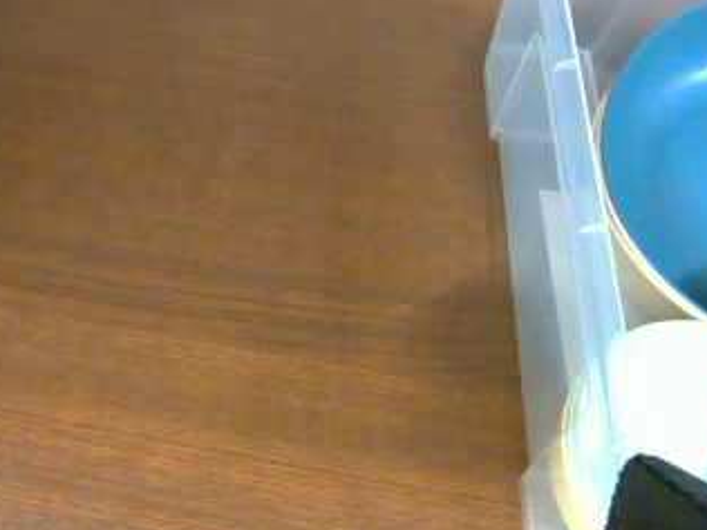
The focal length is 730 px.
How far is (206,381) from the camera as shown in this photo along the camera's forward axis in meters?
0.370

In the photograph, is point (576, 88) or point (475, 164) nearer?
point (576, 88)

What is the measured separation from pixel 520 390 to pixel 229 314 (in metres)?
0.158

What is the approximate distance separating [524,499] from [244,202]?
217 mm

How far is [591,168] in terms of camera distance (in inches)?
11.43

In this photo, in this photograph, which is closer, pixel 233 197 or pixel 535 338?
pixel 535 338

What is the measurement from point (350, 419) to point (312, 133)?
0.589 feet

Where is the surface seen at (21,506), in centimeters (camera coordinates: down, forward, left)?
(11.4, 33.0, 15.7)

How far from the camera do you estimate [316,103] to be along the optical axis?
0.461 meters

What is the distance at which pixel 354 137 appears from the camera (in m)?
0.453

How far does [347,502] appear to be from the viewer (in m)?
0.354

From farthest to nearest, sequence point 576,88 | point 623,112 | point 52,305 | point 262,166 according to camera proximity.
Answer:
point 262,166 > point 623,112 > point 52,305 > point 576,88

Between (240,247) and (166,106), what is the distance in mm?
111

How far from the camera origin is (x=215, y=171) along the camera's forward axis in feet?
1.403

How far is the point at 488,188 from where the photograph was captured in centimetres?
44.9

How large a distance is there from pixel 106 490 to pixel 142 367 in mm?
63

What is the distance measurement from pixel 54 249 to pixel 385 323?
0.188 m

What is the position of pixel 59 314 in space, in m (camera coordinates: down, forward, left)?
(0.026, 0.374, 0.157)

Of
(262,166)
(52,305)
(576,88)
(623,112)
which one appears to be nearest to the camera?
(576,88)

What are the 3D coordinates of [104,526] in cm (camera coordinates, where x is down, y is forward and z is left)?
(12.3, 33.2, 11.7)

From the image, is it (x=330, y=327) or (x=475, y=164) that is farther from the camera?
(x=475, y=164)

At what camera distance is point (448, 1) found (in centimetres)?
51.8

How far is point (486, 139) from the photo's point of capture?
466 millimetres
